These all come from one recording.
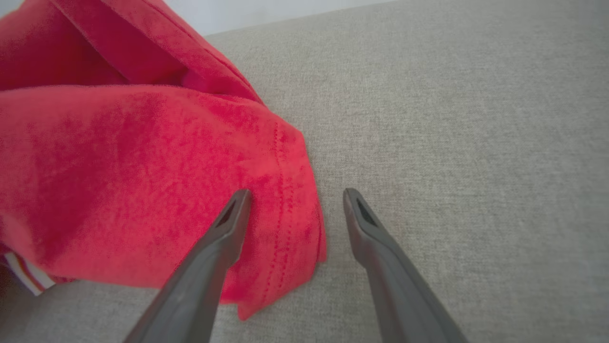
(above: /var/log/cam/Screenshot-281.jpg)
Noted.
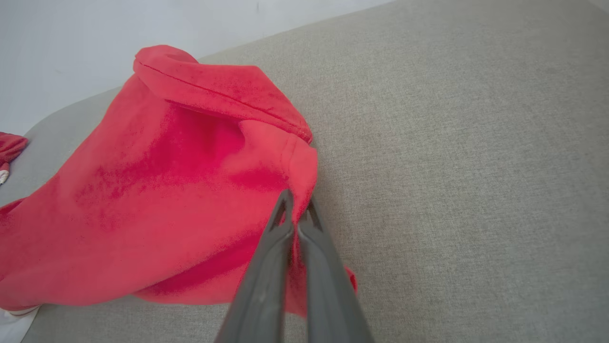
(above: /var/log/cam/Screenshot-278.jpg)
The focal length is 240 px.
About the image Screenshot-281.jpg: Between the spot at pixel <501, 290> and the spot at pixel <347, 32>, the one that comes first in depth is the spot at pixel <501, 290>.
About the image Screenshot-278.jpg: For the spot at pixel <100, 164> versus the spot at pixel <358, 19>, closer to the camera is the spot at pixel <100, 164>.
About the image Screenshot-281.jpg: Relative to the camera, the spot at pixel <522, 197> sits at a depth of 10.1 centimetres.
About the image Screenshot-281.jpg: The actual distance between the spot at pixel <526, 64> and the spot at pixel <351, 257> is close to 17.0 centimetres.
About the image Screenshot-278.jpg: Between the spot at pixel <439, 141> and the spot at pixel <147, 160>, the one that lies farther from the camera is the spot at pixel <147, 160>.
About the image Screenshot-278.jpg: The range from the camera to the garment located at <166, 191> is 20.1 centimetres.
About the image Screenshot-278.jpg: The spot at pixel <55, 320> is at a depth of 19.8 centimetres.
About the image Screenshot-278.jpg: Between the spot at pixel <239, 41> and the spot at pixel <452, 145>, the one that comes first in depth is the spot at pixel <452, 145>.
